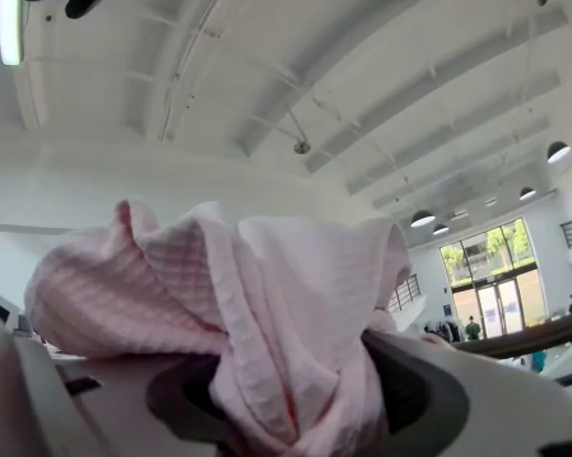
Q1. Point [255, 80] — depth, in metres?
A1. 1.91

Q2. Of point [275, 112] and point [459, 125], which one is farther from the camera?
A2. point [459, 125]

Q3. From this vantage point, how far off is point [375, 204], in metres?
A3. 5.39

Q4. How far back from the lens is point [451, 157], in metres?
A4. 3.51

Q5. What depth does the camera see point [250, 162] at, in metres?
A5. 2.91

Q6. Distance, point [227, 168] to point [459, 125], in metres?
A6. 4.43

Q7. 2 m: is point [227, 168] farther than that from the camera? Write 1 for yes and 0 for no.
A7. 1

